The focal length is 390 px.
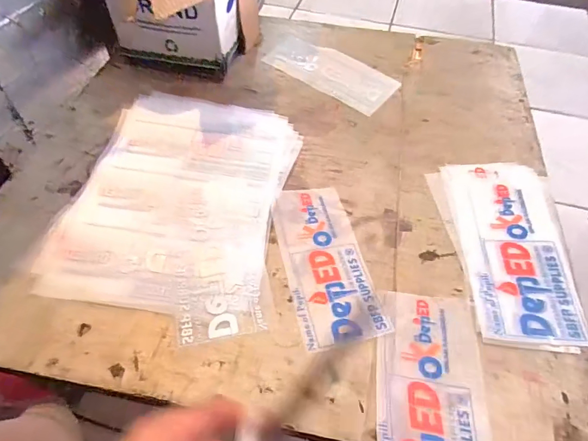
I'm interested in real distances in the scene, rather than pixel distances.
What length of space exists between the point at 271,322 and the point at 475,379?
0.22m

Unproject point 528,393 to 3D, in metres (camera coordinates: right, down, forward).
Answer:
(0.241, 0.177, 0.404)

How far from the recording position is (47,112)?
0.68 m

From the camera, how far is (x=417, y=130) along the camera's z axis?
0.64 m

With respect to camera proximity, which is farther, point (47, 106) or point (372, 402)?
point (47, 106)

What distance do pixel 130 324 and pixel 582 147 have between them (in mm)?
1410

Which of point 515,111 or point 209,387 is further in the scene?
point 515,111

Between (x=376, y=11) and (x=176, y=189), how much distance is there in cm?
144.6

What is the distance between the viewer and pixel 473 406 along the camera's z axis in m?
0.40

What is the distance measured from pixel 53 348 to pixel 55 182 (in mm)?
245

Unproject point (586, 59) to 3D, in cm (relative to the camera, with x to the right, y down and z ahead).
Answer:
(111.0, -61.3, 149.5)

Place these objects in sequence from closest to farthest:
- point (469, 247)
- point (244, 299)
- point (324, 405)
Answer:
point (324, 405) < point (244, 299) < point (469, 247)

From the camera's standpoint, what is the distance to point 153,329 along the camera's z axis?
0.44 metres

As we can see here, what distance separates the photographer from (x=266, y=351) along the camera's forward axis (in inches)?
16.86

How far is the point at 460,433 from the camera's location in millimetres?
377

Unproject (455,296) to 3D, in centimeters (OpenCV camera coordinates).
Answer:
(19.3, 9.1, 47.1)

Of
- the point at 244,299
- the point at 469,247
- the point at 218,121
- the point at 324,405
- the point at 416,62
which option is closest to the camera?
the point at 324,405

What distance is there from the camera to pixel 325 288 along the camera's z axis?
479 millimetres

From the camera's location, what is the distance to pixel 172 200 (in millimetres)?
544

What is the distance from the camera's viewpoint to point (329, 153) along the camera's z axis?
2.042 feet

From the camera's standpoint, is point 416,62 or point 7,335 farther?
point 416,62

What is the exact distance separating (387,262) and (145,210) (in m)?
0.33

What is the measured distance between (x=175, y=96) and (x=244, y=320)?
439 millimetres
